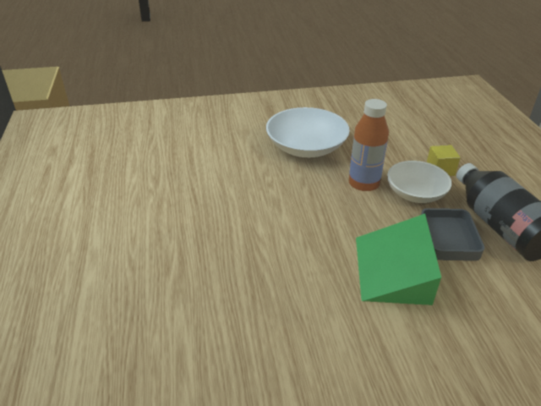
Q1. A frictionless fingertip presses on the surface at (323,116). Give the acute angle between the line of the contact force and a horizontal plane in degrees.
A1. 29°

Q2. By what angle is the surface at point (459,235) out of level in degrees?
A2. 0°

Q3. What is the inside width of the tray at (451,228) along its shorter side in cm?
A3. 6.2 cm

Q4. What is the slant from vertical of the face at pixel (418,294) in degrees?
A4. 0°

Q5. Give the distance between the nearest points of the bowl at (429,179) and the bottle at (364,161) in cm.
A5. 0.9 cm

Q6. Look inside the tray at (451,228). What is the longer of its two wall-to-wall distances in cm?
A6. 8.1 cm

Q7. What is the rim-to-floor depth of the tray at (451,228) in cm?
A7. 1.4 cm

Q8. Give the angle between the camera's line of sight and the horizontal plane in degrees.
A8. 39°

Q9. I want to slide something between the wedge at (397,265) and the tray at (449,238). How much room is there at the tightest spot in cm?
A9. 1.0 cm

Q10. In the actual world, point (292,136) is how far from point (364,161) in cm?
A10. 18.6 cm

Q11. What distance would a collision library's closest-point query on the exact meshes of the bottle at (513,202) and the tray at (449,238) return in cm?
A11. 0.8 cm

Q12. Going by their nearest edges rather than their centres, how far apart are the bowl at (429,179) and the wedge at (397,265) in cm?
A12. 6.3 cm

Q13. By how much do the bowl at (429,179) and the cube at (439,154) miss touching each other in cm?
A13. 0.8 cm

